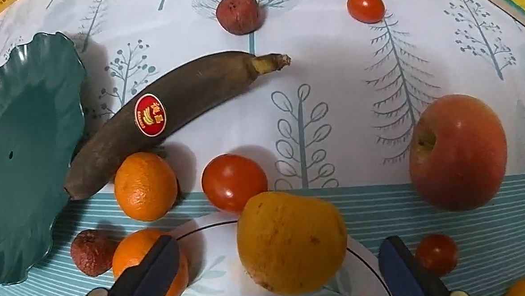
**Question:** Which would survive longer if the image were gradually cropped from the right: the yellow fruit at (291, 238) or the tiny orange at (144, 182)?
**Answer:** the tiny orange

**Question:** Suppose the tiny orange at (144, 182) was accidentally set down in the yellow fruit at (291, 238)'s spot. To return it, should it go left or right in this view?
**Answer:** left

